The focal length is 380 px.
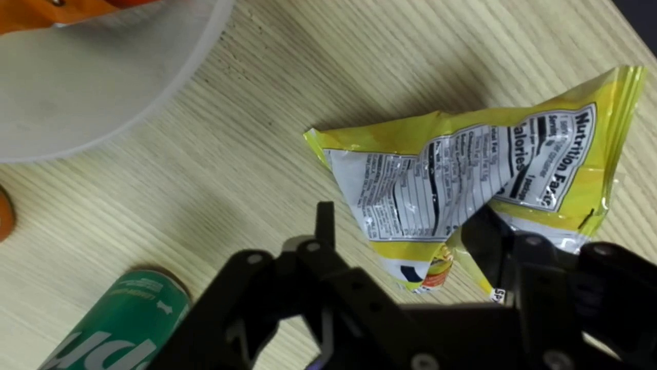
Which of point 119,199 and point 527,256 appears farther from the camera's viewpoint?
point 119,199

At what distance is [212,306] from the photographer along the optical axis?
0.315 ft

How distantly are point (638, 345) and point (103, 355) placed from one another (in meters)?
0.22

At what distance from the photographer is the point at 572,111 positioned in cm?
12.8

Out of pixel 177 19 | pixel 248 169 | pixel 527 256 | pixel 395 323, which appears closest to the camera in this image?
pixel 395 323

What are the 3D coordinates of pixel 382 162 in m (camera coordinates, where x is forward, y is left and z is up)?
(0.184, -0.025, 0.011)

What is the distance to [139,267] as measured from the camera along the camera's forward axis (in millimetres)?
257

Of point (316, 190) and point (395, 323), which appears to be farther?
point (316, 190)

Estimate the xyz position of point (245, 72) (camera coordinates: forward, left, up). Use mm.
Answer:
(205, 47, 62)

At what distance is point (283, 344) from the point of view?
279 mm

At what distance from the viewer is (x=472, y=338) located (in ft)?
0.29

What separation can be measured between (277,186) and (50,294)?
0.19 m

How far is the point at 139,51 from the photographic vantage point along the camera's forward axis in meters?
0.19

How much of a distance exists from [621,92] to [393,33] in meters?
0.11

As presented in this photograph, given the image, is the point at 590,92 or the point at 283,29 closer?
the point at 590,92

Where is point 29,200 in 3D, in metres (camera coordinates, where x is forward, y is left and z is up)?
(0.240, 0.193, -0.010)

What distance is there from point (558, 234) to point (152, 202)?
0.723 ft

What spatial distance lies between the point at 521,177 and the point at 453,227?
0.03 m

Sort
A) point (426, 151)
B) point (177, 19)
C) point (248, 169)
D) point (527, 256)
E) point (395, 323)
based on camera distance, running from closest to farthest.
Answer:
1. point (395, 323)
2. point (527, 256)
3. point (426, 151)
4. point (177, 19)
5. point (248, 169)

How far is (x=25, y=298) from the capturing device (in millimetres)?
269

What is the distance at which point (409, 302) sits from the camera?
0.860ft

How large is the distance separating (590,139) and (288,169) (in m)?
0.15

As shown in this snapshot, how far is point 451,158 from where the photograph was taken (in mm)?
153
